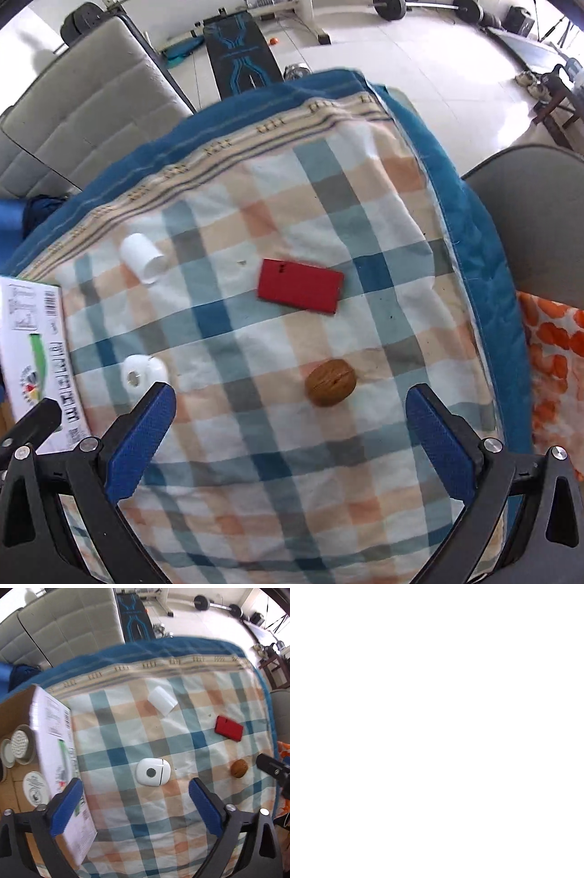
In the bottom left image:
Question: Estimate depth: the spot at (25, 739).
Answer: It's roughly 6 inches from the lens.

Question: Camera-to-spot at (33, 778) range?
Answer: I'd estimate 6 inches.

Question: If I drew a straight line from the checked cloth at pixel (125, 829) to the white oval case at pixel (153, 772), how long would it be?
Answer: They're about 5 inches apart.

